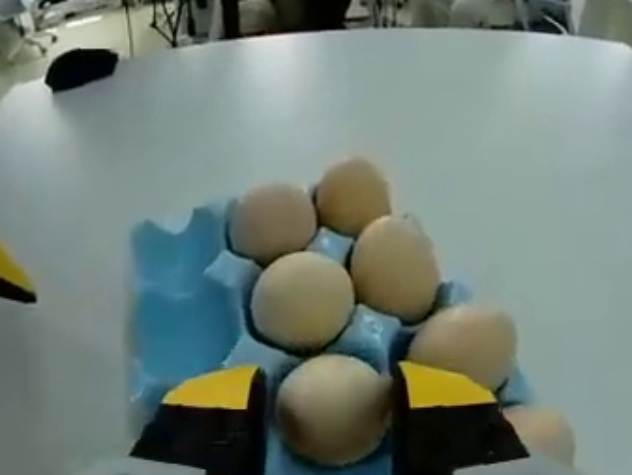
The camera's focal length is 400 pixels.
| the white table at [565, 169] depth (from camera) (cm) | 28.8 |
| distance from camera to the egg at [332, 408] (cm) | 10.7 |
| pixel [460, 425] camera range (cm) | 7.6 |
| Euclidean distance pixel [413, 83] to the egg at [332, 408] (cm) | 36.1 |
